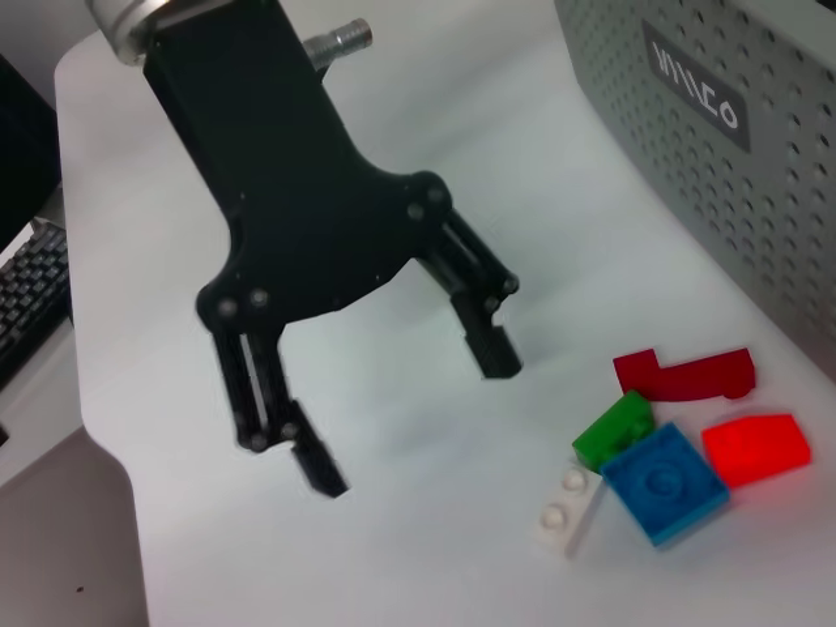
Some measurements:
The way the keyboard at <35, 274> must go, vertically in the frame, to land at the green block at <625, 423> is down.
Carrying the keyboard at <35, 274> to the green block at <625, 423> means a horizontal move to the right in the frame.
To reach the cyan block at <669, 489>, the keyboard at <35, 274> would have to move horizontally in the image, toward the right.
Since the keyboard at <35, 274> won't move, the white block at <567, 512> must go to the left in the image to meet it.
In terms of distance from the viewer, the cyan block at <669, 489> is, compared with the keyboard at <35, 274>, closer.
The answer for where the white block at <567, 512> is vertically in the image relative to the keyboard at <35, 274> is down.
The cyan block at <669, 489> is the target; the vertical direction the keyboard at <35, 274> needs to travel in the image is down.
